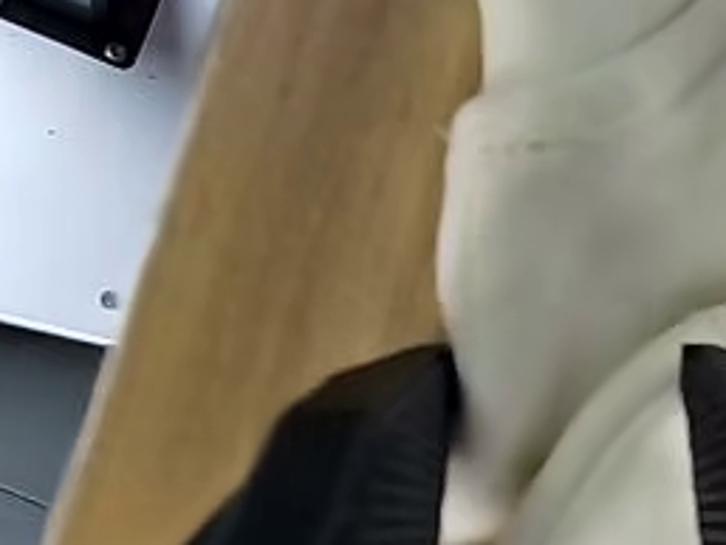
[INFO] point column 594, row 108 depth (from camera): 0.123 meters
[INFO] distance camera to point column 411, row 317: 0.119 meters
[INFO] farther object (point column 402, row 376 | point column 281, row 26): point column 281, row 26
